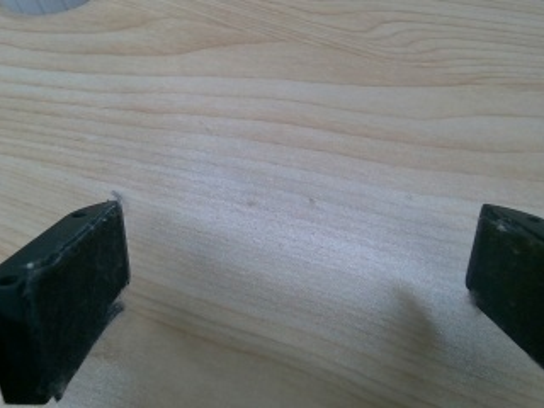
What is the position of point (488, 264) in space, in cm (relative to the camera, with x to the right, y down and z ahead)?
(5.0, 1.4, 8.6)

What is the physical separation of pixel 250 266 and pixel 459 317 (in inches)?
2.60

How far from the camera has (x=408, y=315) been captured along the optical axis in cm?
11.3

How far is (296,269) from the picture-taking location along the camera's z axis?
0.387 ft

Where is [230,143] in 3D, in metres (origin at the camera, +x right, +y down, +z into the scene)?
(-0.015, -0.022, 0.135)

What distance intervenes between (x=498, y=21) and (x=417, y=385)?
0.155 m

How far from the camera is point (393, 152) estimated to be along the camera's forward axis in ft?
0.443

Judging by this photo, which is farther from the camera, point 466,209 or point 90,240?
point 466,209

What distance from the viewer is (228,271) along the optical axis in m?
0.117

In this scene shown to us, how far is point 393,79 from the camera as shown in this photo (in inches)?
5.82

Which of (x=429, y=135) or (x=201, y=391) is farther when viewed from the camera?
(x=429, y=135)

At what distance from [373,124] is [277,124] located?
0.036 meters

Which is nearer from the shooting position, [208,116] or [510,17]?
[208,116]

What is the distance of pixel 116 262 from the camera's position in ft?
0.287

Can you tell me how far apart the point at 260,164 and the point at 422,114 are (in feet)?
0.214

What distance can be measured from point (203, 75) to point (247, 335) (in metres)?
0.099

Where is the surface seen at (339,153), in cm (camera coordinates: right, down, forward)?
(2.4, -1.8, 13.4)

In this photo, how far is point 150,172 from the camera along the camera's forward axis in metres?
0.129

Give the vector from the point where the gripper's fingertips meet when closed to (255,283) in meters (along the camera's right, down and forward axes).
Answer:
(-0.012, 0.016, 0.003)

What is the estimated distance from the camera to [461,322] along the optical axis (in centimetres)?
11.3

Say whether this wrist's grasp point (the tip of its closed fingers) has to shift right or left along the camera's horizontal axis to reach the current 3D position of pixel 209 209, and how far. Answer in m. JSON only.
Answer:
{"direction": "left", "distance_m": 0.027}

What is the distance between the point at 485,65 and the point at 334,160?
79 mm

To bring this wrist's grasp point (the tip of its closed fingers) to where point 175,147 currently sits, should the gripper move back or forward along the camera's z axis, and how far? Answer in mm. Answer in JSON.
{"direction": "forward", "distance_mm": 21}

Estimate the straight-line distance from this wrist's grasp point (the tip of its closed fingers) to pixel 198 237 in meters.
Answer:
0.032

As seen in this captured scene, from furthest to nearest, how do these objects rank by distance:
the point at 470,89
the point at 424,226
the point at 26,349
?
the point at 470,89 > the point at 424,226 > the point at 26,349

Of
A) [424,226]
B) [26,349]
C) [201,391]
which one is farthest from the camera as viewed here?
[424,226]

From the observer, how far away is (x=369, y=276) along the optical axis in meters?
0.118
